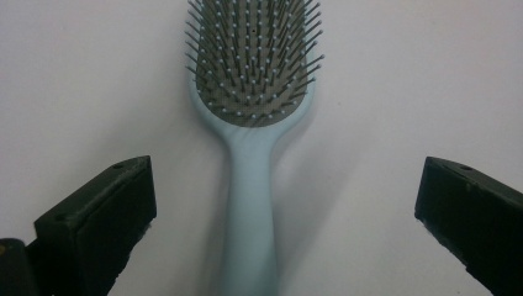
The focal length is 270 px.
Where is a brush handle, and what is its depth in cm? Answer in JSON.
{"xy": [249, 280], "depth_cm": 12.6}
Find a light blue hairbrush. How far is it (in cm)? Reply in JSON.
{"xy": [253, 65], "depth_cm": 13.3}
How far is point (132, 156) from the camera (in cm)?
15.6
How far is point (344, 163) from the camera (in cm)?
16.0
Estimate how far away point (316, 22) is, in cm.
18.2
